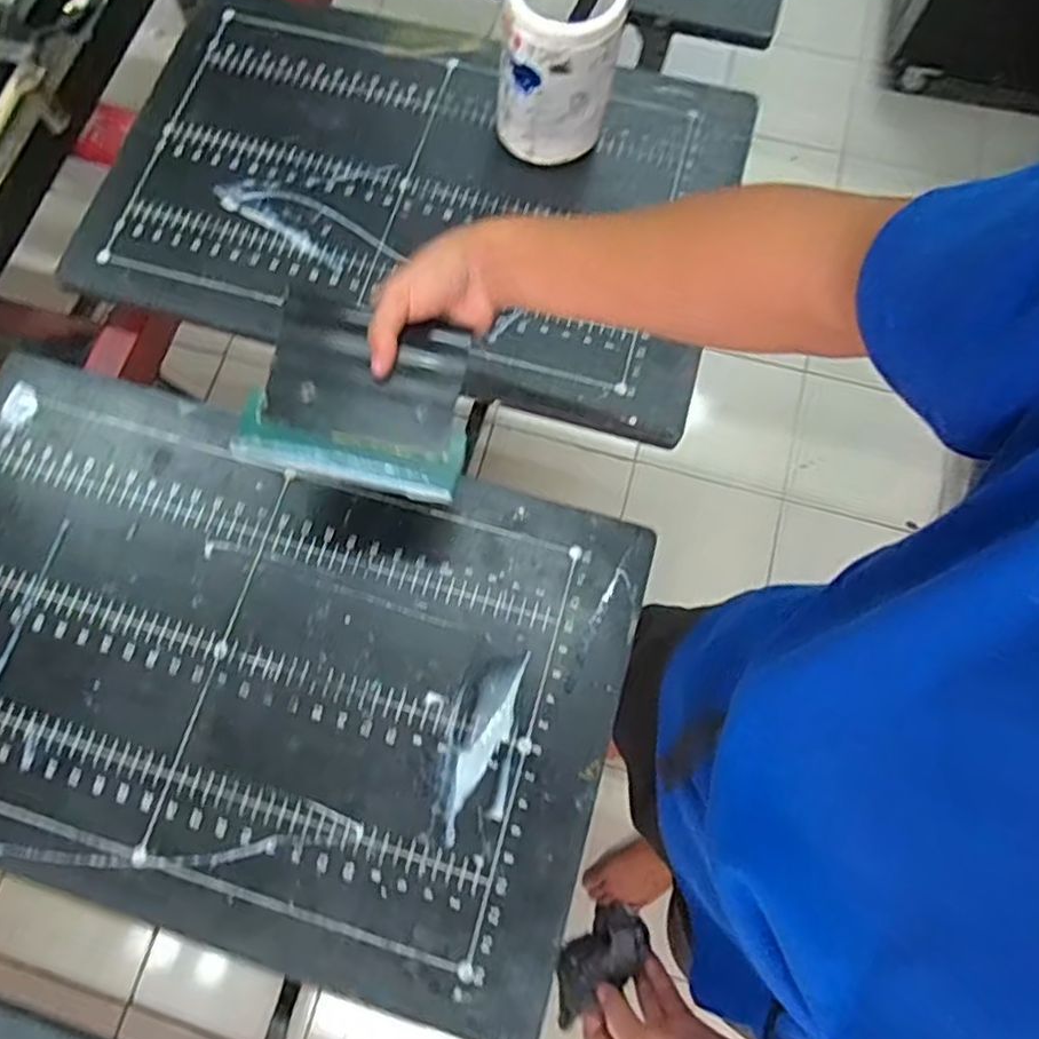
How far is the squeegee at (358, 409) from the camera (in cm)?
54.3
